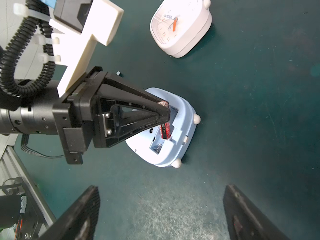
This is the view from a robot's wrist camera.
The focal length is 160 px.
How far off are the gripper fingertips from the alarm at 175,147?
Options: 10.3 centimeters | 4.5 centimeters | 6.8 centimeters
10.3 centimeters
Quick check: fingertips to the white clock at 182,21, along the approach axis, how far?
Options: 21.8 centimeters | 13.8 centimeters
21.8 centimeters
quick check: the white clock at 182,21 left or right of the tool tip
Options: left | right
right
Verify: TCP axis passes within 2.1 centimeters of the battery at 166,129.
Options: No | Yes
No
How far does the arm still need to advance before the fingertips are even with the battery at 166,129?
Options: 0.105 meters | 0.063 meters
0.105 meters
